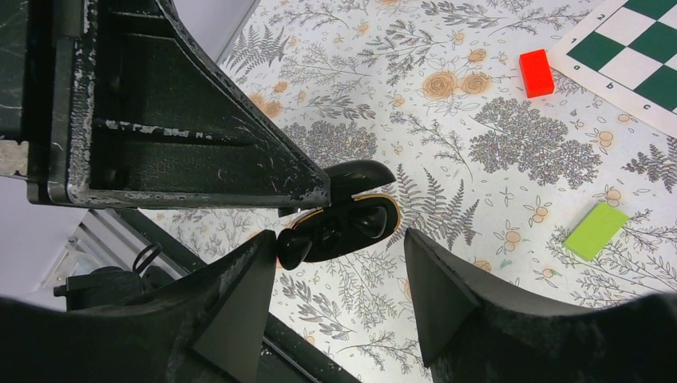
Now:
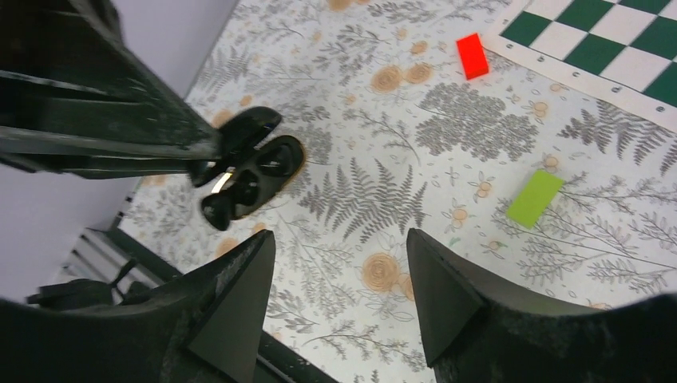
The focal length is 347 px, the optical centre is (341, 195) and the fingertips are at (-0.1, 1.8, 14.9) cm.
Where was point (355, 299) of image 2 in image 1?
[397, 311]
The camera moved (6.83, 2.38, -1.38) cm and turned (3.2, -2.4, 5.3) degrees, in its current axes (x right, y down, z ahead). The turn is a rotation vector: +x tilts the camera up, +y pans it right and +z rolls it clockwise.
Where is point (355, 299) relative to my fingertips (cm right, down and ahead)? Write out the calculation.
Same point in image 1: (397, 311)
Lens distortion: small
With the camera's turn undone = (397, 311) rotated by (-3.2, 2.4, -5.3) degrees = (425, 327)
Shift in x = 425 - 355 = 70 px
Pixels from centre = 425 - 341 = 84 px
Depth = (focal length * move right - pixels from centre * move ahead) / shift = (347 * 6.83 - 84 * (-1.38)) / 70 = (2370.01 - (-115.92)) / 70 = 2485.93 / 70 = 35.5 cm
Right of the camera = (x - centre x) * depth / focal length = (355 - 341) * 35.5 / 347 = 1.4 cm
Down from the camera = (y - centre y) * depth / focal length = (299 - 195) * 35.5 / 347 = 10.6 cm
Offset = (right, down, depth) - fingertips = (1.4, 10.6, 35.5) - (-0.1, 1.8, 14.9) = (1.5, 8.8, 20.6) cm
If I closed now, would that point be between the fingertips? no
